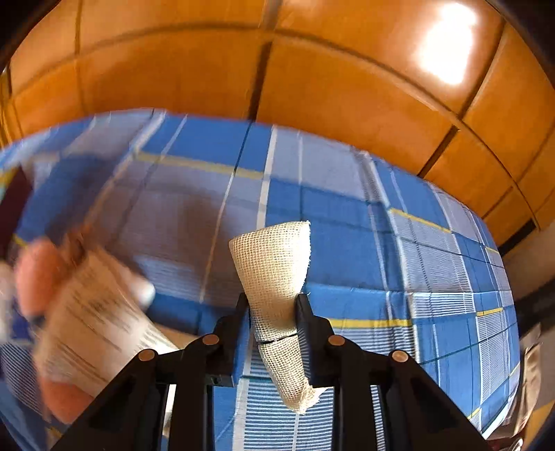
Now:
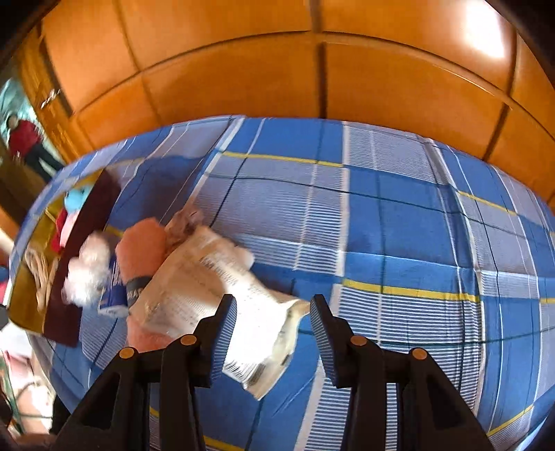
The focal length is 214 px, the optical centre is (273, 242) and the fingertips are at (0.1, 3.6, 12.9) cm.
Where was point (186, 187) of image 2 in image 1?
[93, 195]
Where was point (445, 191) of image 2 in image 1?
[377, 208]
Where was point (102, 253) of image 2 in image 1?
[4, 273]
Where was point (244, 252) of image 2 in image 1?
[142, 281]
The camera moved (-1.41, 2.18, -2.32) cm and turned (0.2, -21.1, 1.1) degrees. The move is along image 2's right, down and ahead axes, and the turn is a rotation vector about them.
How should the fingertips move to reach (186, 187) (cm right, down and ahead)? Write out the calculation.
In image 1: (93, 195)
Lens distortion: too large to triangulate
Estimated depth ~ 25.4 cm
Right of the camera ~ -11.1 cm
Down from the camera ~ -7.1 cm
From the fingertips = (right, down, depth) - fingertips = (-11.1, -7.1, 25.4) - (0.1, 3.6, 12.9) = (-11.2, -10.7, 12.5) cm
Would closing now pinch that exact spot? no
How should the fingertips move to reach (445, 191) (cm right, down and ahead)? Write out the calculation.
In image 1: (377, 208)
Lens distortion: too large to triangulate
Estimated depth ~ 21.2 cm
Right of the camera ~ 23.4 cm
Down from the camera ~ -6.9 cm
From the fingertips = (right, down, depth) - fingertips = (23.4, -6.9, 21.2) - (0.1, 3.6, 12.9) = (23.3, -10.5, 8.3) cm
Would closing now pinch that exact spot? no
